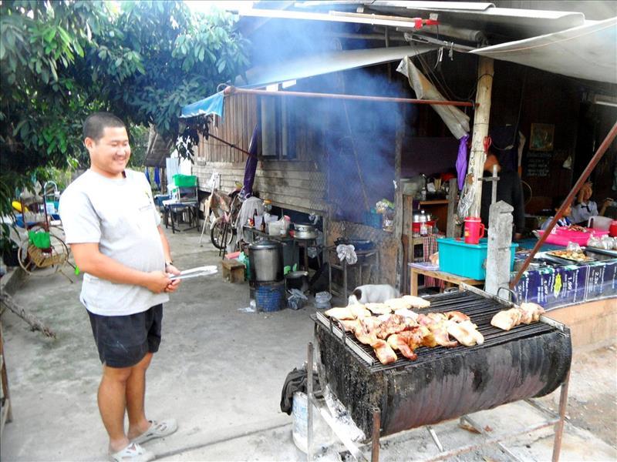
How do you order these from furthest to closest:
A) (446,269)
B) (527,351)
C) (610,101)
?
(610,101)
(446,269)
(527,351)

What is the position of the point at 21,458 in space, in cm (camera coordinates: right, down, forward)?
(-222, 176, 325)

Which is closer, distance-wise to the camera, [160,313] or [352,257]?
[160,313]

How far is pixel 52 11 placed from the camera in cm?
360

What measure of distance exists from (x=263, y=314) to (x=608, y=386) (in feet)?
14.4

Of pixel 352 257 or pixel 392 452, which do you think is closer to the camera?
pixel 392 452

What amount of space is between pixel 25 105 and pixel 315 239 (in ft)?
15.6

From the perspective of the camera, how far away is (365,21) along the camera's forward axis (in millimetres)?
4582

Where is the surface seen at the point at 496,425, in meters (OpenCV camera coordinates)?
(1.62, 1.68, 3.63)

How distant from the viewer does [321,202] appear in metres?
7.93

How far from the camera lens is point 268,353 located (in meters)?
5.13

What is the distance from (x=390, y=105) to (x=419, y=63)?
916 mm

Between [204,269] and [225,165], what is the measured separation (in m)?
10.1

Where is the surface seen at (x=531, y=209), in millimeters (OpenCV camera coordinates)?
(4111, -405, 7746)

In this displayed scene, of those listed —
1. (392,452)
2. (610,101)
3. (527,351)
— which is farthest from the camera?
(610,101)

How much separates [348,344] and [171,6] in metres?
5.76

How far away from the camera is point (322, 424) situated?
322cm

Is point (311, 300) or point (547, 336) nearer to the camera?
point (547, 336)

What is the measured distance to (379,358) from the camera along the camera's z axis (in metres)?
2.42

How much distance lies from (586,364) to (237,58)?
6.11 meters

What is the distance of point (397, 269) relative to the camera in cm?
634

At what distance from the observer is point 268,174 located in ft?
32.8

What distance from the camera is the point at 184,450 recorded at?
334cm
